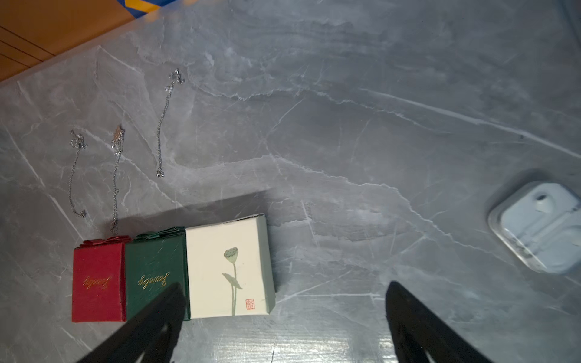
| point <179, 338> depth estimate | 255 mm |
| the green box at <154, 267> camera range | 235 mm |
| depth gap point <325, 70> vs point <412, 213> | 41 mm |
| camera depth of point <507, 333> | 179 mm |
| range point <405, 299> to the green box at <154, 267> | 256 mm |
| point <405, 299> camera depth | 81 mm |
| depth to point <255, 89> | 270 mm |
